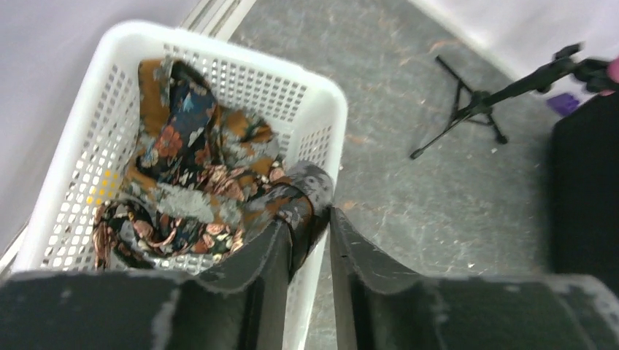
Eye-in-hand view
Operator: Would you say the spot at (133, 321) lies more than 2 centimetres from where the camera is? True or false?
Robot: true
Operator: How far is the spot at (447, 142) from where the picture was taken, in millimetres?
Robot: 523 millimetres
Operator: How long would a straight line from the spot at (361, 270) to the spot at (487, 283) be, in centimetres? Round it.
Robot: 5 centimetres
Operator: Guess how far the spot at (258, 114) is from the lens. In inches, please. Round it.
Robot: 16 inches
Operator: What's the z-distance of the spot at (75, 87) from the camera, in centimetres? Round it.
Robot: 33 centimetres
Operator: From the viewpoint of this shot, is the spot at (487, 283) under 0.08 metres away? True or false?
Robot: true
